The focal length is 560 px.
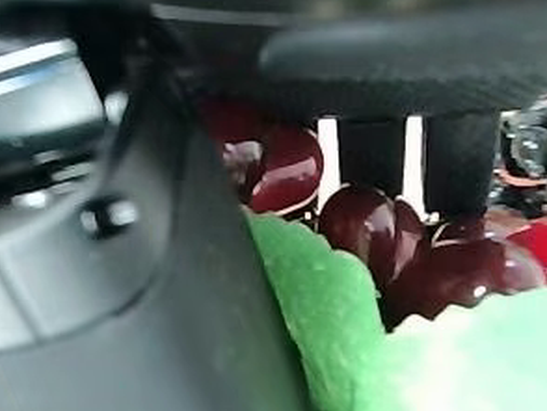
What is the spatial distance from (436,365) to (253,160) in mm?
57

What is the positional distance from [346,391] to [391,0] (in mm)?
53

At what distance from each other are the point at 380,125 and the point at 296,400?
87 mm

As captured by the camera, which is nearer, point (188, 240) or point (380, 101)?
point (188, 240)

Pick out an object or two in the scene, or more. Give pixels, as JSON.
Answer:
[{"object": "green leaf", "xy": [447, 402]}]

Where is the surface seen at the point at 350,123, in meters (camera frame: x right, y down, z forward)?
(0.019, -0.020, 0.143)

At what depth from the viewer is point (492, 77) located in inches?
2.81

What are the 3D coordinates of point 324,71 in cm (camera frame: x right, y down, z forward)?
(0.6, -1.5, 6.7)

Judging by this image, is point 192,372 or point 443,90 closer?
point 192,372

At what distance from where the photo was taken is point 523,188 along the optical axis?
0.776 ft

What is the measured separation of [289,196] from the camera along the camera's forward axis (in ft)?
0.405

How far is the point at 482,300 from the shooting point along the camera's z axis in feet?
0.288

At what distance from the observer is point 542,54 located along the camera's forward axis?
0.209 feet

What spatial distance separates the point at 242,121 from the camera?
0.113 m

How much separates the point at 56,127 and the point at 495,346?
0.208 ft

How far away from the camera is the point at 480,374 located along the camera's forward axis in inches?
3.00

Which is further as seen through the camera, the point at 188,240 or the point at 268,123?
the point at 268,123

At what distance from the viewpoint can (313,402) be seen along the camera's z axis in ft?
0.272
